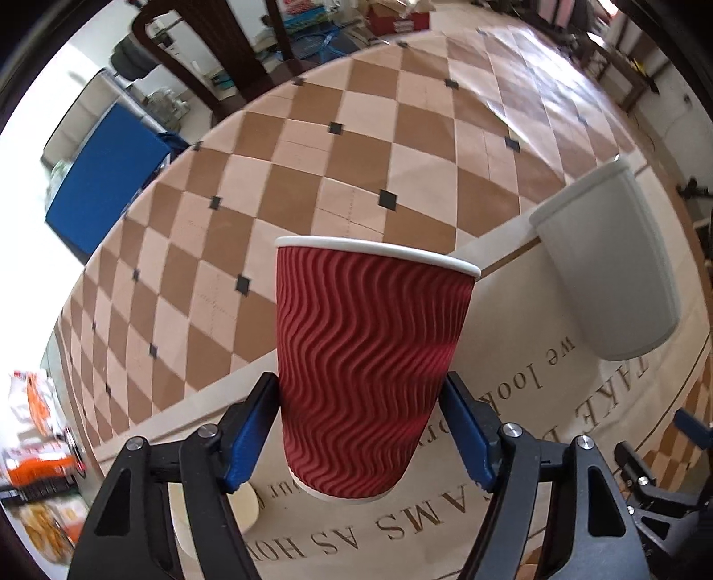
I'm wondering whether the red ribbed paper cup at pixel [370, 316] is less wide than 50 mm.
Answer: No
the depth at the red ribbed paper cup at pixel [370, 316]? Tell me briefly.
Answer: That's 82 mm.
